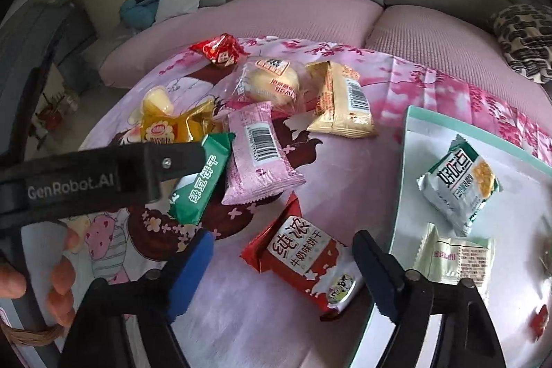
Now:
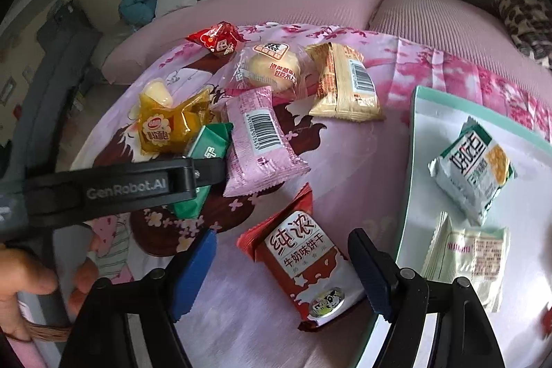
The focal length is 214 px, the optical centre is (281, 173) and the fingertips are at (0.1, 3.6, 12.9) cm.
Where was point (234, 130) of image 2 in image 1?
[235, 141]
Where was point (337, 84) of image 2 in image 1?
[334, 102]
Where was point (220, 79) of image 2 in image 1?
[221, 91]
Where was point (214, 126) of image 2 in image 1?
[217, 136]
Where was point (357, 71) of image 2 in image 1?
[354, 90]
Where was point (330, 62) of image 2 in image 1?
[328, 81]
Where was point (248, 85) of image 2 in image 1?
[249, 98]
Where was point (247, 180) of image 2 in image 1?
[245, 189]
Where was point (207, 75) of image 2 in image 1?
[207, 86]
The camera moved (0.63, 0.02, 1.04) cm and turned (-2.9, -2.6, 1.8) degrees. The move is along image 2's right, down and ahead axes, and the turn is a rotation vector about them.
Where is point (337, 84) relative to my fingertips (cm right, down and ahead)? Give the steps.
Same point in image 1: (334, 102)
Lens distortion: small
With the camera's turn undone = (334, 102) rotated by (2.9, 2.6, -1.8) degrees = (343, 87)
Parallax in x = 343 - 337 = 6 px, too small to triangulate
Estimated depth: about 15.7 cm
Right of the camera: about 4.6 cm
Down from the camera: about -7.2 cm
From the fingertips = (right, down, depth) - fingertips = (4.6, -7.2, 15.7) - (0.1, 3.6, 12.9) = (4.5, -10.8, 2.8) cm
Would the fingertips close on that exact spot? no
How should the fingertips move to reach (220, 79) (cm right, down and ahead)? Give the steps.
Same point in image 1: (221, 91)
Lens distortion: too large to triangulate
Estimated depth: about 24.2 cm
Right of the camera: about -7.6 cm
Down from the camera: about -11.8 cm
From the fingertips = (right, down, depth) - fingertips = (-7.6, -11.8, 24.2) - (0.1, 3.6, 12.9) = (-7.7, -15.4, 11.3) cm
Would the fingertips close on that exact spot? no
